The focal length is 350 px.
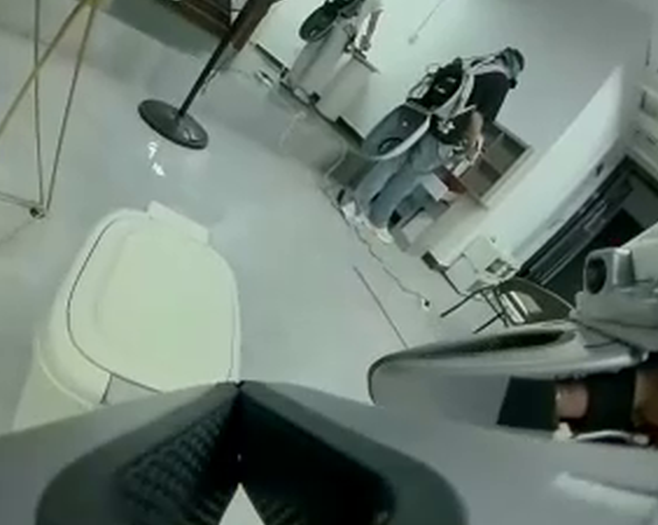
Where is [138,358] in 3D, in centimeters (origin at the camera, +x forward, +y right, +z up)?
(28.8, -16.8, -9.3)

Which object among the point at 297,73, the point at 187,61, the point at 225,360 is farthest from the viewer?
the point at 297,73

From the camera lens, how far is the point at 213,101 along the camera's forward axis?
6.769 feet

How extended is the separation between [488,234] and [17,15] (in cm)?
391.1

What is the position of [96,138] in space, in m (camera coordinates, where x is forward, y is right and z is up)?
(1.092, -0.875, 0.467)

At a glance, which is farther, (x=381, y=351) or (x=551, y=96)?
(x=551, y=96)

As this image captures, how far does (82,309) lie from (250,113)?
7.515 ft

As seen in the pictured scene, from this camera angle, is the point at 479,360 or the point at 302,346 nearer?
the point at 479,360

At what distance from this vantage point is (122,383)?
262 millimetres

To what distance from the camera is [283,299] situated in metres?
1.304

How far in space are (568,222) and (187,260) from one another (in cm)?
584.9

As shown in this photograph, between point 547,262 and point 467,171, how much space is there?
10.040 feet

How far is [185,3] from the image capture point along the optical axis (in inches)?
117.83

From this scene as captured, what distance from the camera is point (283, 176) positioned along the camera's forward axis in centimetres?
226.2

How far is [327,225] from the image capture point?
2189 mm

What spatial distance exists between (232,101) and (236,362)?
2.181 m

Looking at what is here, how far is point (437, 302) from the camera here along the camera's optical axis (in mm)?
2612

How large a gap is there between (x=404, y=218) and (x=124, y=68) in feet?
7.899

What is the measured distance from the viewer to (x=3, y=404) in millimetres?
428

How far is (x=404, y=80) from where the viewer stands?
3507 millimetres

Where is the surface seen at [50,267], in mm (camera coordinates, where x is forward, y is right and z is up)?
(654, -637, -29)

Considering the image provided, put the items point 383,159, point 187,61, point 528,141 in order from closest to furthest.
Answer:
point 187,61, point 383,159, point 528,141

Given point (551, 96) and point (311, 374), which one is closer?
point (311, 374)
